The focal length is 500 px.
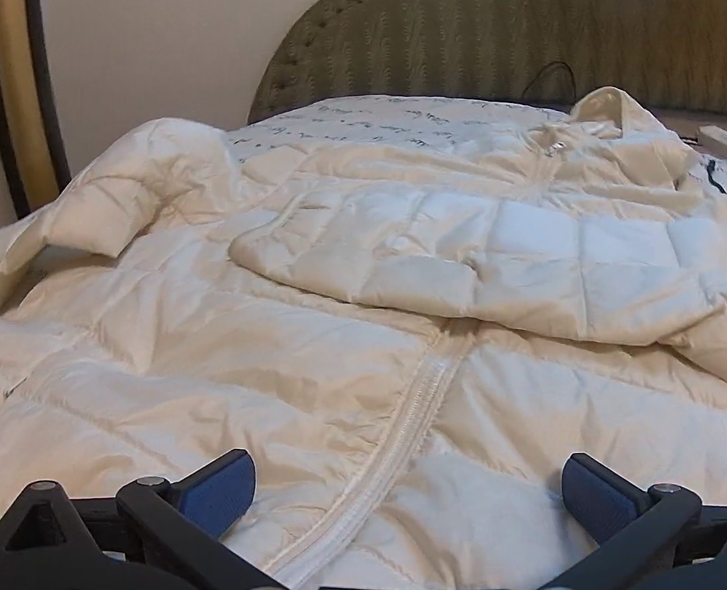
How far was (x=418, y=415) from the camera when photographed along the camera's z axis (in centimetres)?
17.1

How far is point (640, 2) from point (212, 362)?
4.148 feet

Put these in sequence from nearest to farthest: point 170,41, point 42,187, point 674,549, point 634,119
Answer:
1. point 674,549
2. point 634,119
3. point 42,187
4. point 170,41

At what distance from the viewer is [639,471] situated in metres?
0.132

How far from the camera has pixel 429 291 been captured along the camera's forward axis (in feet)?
0.735

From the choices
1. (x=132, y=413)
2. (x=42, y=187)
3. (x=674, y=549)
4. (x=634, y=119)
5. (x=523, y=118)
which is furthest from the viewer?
(x=42, y=187)

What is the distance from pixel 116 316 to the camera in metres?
0.245

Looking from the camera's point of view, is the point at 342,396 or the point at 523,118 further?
the point at 523,118

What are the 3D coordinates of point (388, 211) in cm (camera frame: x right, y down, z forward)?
(1.5, -5.1, 30.2)

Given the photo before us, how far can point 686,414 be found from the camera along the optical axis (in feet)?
0.492

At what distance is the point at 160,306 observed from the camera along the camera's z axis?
0.246 m

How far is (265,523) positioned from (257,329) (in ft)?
0.328

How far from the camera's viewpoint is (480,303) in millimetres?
211

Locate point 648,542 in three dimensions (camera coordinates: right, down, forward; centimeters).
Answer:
(4.5, 3.9, 6.2)

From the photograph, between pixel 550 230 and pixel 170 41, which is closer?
pixel 550 230

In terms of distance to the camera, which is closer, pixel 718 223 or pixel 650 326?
pixel 650 326

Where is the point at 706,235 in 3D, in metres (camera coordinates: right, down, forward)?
(0.204, -0.041, 0.247)

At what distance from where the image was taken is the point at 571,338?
19.5 cm

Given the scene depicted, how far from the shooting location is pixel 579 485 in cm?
11.5

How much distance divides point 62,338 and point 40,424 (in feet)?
0.252

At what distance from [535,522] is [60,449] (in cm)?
16.3

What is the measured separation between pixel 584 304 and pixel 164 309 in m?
0.203
